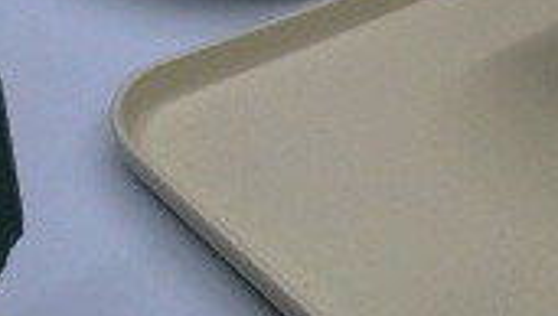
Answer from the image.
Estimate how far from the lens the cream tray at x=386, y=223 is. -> 19.8 cm.
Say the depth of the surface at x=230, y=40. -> 24.3 cm.
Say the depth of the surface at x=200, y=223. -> 17.9 cm.
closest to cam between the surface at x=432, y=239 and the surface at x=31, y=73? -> The surface at x=432, y=239.
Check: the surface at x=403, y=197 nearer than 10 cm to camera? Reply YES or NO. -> NO.
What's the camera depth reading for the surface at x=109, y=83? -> 24.0 cm.
